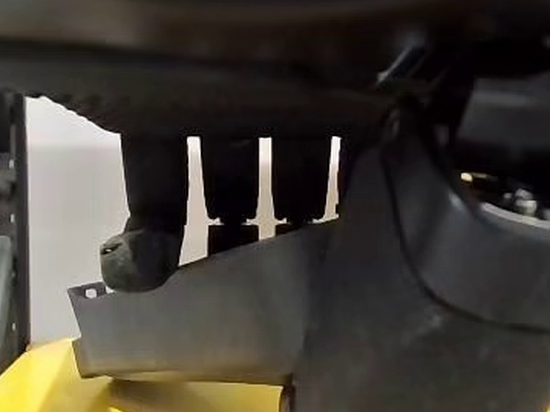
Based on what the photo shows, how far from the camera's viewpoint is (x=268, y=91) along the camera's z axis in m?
0.064

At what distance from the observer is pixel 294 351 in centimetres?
9.1

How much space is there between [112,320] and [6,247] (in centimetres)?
42.7

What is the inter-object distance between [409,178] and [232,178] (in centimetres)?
9.4

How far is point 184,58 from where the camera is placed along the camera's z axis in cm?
5.9

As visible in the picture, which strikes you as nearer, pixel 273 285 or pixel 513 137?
pixel 513 137

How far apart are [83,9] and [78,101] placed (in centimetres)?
2.3

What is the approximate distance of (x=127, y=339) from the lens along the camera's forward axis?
15.4 centimetres

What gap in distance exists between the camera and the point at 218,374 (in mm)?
118

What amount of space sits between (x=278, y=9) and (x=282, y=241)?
4.9cm

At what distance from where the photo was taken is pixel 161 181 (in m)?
0.137

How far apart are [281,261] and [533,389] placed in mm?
47

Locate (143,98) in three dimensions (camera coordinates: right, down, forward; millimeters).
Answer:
(-20, -16, 69)

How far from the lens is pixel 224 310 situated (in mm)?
110

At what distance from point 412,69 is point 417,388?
4.5cm

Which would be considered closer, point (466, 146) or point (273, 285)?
point (466, 146)

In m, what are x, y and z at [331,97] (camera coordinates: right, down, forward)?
(0.008, -0.015, 0.065)

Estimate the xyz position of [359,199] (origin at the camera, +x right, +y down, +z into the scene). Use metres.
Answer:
(0.013, -0.001, 0.070)

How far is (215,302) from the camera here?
11.2 cm

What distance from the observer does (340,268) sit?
0.073 metres
